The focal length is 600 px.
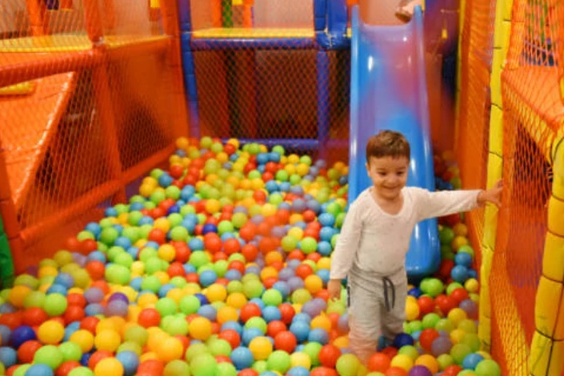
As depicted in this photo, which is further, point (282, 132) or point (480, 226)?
point (282, 132)

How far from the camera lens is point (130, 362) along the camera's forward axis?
2.25 metres

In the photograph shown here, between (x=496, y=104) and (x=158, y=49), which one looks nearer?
(x=496, y=104)

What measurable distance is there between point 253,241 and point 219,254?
0.24 m

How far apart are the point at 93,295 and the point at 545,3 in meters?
2.20

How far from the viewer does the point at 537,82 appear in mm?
1588

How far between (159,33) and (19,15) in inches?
50.2

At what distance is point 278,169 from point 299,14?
8.36 ft

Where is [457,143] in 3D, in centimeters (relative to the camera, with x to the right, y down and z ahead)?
(124, -31, 423)

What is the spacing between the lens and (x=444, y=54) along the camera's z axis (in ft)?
14.2

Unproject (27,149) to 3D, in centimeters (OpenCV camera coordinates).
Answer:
(-133, -20, 321)

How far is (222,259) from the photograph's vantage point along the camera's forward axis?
3189 mm

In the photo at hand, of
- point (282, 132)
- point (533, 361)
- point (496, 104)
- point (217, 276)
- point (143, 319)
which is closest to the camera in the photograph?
point (533, 361)

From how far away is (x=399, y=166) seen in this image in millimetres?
2066

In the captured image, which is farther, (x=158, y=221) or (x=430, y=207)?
(x=158, y=221)

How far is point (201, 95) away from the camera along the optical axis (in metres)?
5.19

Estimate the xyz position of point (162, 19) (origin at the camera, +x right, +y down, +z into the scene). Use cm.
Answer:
(-88, -125, 452)

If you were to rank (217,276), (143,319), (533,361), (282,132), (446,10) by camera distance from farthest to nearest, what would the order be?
1. (282,132)
2. (446,10)
3. (217,276)
4. (143,319)
5. (533,361)

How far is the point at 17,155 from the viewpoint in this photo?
3.16 meters

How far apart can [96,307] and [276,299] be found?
2.59 feet

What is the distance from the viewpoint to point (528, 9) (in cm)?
225

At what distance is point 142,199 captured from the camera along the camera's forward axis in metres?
3.90

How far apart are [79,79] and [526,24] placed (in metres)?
2.68
